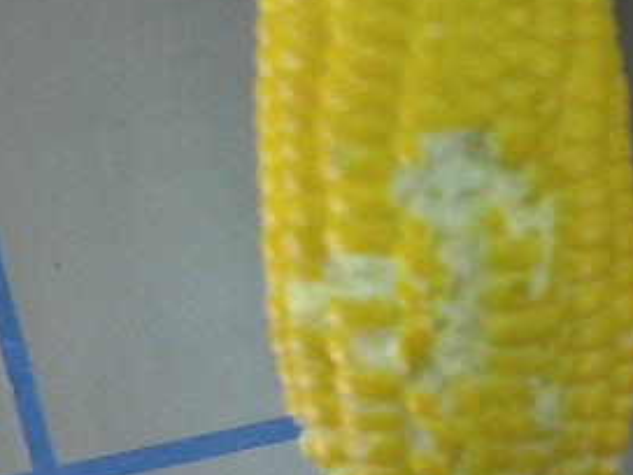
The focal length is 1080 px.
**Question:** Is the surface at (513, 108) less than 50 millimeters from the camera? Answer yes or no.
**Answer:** No

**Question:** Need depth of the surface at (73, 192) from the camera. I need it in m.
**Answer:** 0.430 meters

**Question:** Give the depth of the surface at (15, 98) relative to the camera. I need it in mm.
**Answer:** 423 millimeters

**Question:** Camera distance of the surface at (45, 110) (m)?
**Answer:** 0.423 meters

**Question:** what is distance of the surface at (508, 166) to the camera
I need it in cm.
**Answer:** 12.1 centimeters

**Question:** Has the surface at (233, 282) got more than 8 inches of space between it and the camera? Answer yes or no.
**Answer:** Yes

